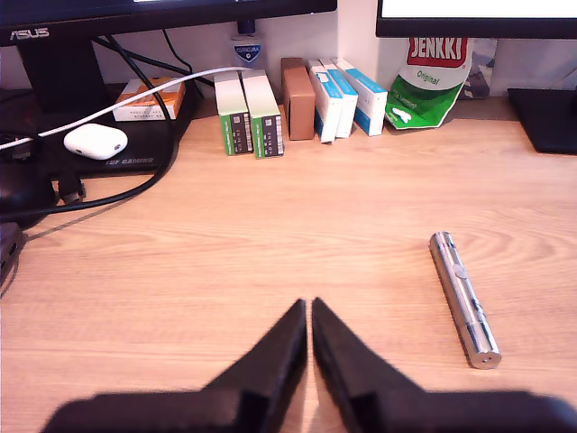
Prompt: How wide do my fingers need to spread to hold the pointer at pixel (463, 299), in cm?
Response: Around 1.9 centimeters across.

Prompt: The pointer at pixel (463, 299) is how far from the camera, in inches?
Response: The depth is 10.4 inches.

